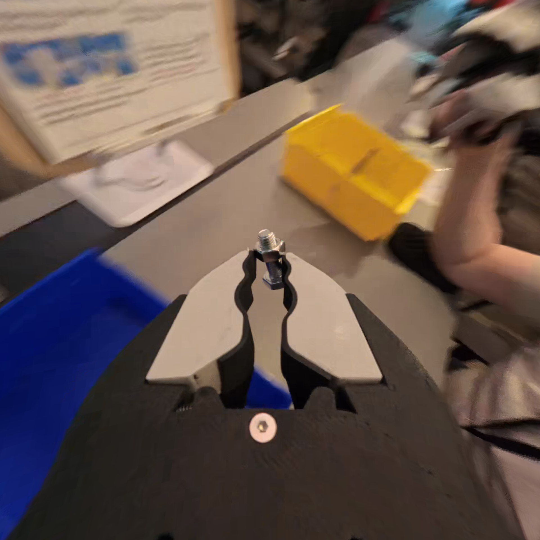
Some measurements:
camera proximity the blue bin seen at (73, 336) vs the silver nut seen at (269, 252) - the silver nut
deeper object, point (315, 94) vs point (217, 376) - point (315, 94)
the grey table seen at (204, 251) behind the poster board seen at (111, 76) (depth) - 14.5 centimetres
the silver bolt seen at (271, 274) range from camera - 14.0 centimetres
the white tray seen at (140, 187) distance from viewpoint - 43.1 centimetres
